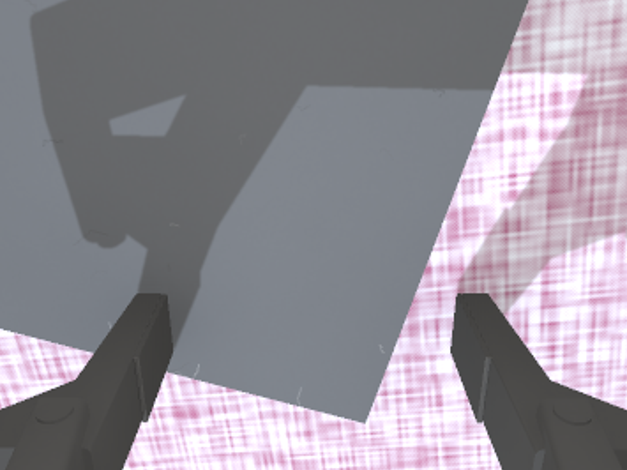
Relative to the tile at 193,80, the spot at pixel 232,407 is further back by 1.0 inches.
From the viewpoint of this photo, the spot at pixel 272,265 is 4.3 inches away.
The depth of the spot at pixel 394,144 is 3.9 inches.
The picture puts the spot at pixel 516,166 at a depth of 4.1 inches.
